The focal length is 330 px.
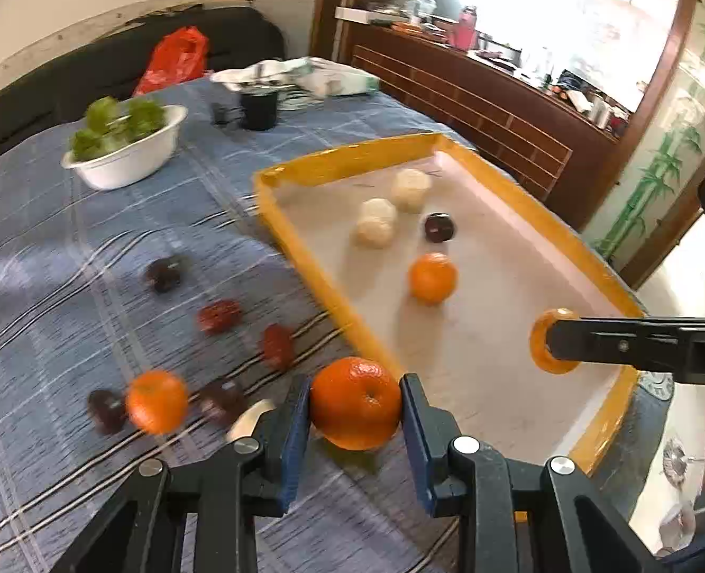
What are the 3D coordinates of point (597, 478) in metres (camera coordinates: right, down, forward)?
(0.180, 0.138, 0.156)

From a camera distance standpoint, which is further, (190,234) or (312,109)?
(312,109)

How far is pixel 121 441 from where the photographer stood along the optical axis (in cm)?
14.6

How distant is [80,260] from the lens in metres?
0.20

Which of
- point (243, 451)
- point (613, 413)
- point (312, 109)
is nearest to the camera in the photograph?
point (243, 451)

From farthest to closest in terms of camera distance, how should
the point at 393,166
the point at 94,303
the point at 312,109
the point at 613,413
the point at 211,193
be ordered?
the point at 312,109
the point at 393,166
the point at 211,193
the point at 94,303
the point at 613,413

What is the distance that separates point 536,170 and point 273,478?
1034 mm

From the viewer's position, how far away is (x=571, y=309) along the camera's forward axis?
0.847 ft

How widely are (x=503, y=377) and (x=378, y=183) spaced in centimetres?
22.3

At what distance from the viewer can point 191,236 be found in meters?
0.23

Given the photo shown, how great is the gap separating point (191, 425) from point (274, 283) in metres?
0.12

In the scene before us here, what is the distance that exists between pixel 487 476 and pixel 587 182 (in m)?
0.99

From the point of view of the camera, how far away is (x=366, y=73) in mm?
487

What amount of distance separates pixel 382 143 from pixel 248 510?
33.0cm

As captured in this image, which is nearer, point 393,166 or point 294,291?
point 294,291

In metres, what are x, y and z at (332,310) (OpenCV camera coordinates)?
(-0.013, 0.016, 0.214)

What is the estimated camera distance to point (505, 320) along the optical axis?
0.24 m

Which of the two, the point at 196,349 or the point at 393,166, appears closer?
the point at 196,349

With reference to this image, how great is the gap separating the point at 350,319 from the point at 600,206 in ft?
3.24

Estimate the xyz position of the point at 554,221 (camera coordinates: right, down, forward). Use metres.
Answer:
(0.200, -0.066, 0.274)

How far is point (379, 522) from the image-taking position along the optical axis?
14.2 centimetres

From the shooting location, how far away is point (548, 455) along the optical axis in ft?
0.57

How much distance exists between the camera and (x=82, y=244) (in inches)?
8.03
